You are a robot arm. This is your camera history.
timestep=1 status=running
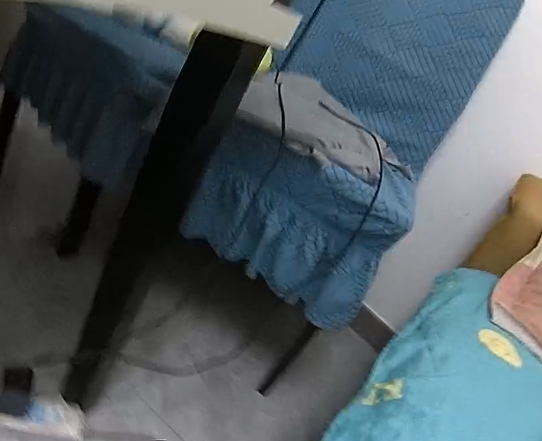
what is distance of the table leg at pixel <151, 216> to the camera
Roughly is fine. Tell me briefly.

51 centimeters or so.

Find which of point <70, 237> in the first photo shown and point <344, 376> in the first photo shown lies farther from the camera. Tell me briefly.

My answer is point <344, 376> in the first photo shown.

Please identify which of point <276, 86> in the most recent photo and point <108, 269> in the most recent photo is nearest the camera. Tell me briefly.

Point <108, 269> in the most recent photo is the nearer one.

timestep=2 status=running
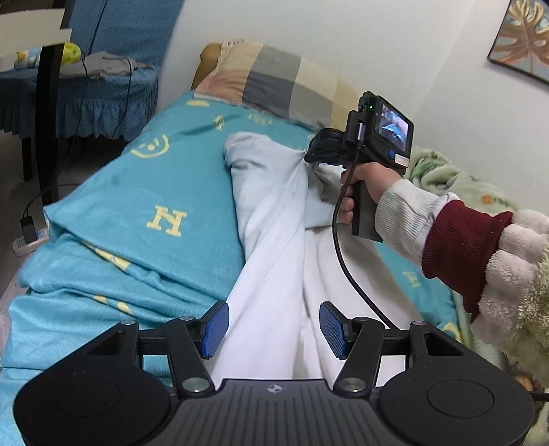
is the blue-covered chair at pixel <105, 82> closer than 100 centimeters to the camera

Yep

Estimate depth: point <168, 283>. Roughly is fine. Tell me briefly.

I'd estimate 23 centimeters.

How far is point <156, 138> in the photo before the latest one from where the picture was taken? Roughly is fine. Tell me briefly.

About 47 centimeters from the camera.

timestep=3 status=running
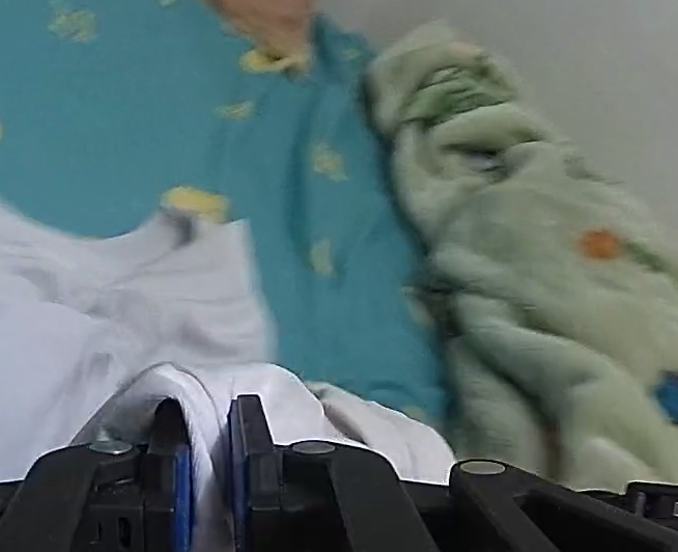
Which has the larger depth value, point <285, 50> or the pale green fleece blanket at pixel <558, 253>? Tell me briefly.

Point <285, 50>, I'd say.

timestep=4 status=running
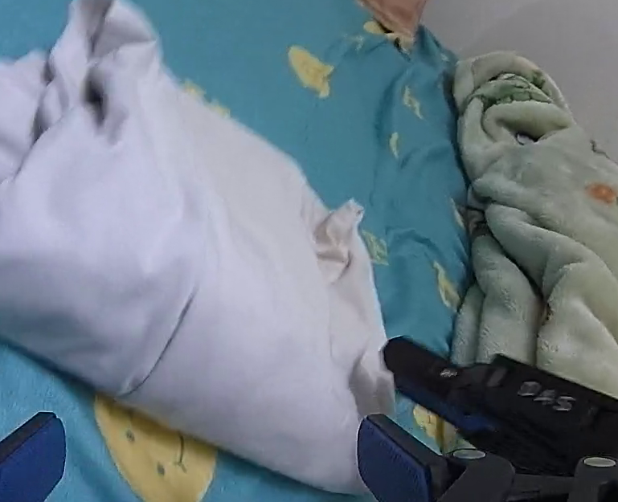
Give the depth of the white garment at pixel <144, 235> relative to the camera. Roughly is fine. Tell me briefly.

Roughly 19 centimeters from the viewpoint.

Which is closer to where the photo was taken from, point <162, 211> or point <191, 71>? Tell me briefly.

Point <162, 211>, by the look of it.

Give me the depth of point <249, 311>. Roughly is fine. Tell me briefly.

Close to 22 centimeters.

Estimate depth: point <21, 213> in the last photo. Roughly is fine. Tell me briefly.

17 centimeters from the camera.

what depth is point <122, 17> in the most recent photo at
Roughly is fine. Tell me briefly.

Somewhere near 26 centimeters.

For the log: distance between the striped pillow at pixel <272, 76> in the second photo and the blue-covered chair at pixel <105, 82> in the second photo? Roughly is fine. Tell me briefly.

Looks like 59 centimeters.

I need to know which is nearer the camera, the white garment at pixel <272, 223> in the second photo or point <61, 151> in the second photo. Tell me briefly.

Pretty sure it's the white garment at pixel <272, 223> in the second photo.

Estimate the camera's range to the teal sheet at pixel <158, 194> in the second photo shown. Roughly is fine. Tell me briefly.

Its depth is about 34 centimeters.

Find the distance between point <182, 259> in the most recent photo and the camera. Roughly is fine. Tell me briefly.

Its depth is about 20 centimeters.

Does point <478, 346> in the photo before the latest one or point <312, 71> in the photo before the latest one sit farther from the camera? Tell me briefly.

Point <312, 71> in the photo before the latest one is more distant.

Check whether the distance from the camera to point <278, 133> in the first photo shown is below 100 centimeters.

Yep

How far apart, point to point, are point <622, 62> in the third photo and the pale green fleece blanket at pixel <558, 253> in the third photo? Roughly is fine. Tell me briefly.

57 centimeters or so.

